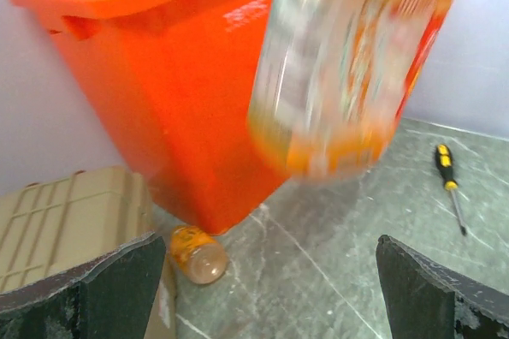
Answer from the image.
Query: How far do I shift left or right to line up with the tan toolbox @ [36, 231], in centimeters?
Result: 23.6 cm to the left
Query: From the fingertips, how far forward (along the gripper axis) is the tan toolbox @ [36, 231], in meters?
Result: about 0.116 m
